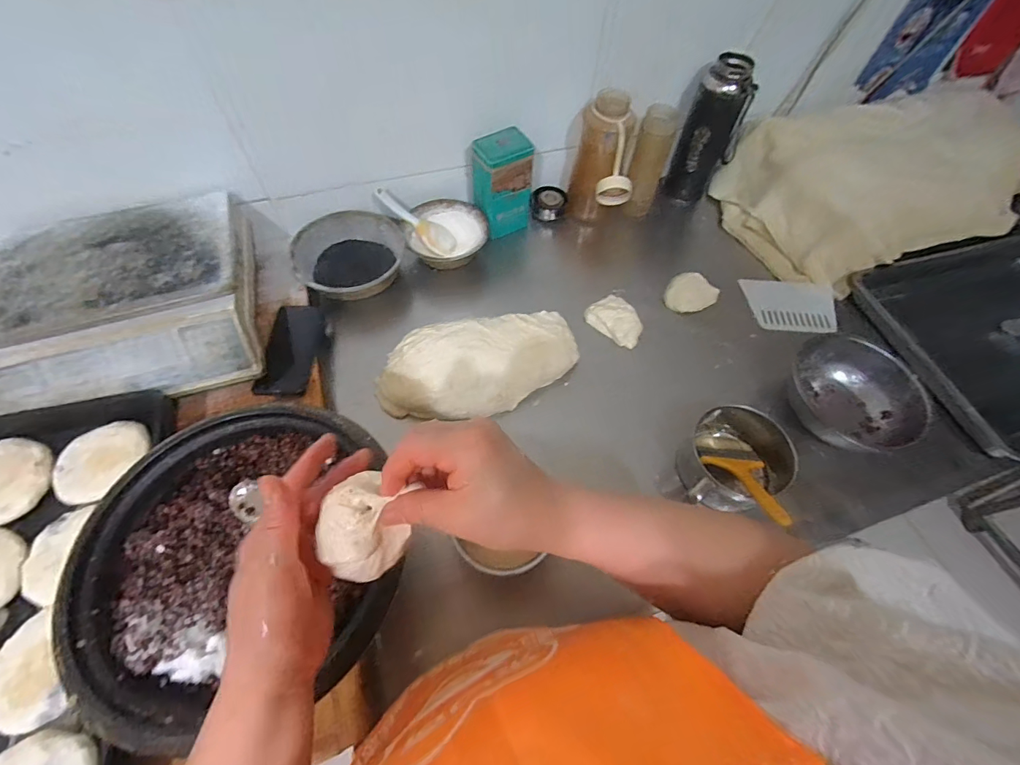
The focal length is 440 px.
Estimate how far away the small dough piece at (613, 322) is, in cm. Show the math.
Opposite edges: (588, 306), (638, 341)
Real span across the line of sight ~ 10.5 cm
Apparent span = sqrt((638 - 588)**2 + (341 - 306)**2) = 61 px
Depth = focal length * real span / apparent span = 440 * 10.5 / 61 = 75.7 cm
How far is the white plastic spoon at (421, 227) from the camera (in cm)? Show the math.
Opposite edges: (382, 188), (450, 255)
Real span across the line of sight ~ 17.2 cm
Apparent span = sqrt((450 - 382)**2 + (255 - 188)**2) = 95 px
Depth = focal length * real span / apparent span = 440 * 17.2 / 95 = 79.7 cm
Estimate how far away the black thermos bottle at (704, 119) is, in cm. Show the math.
Opposite edges: (741, 53), (684, 204)
Real span across the line of sight ~ 30.4 cm
Apparent span = sqrt((741 - 684)**2 + (204 - 53)**2) = 161 px
Depth = focal length * real span / apparent span = 440 * 30.4 / 161 = 83.1 cm
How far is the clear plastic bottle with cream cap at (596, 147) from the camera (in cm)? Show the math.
Opposite edges: (614, 89), (589, 222)
Real span across the line of sight ~ 24.6 cm
Apparent span = sqrt((614 - 589)**2 + (222 - 89)**2) = 135 px
Depth = focal length * real span / apparent span = 440 * 24.6 / 135 = 80.2 cm
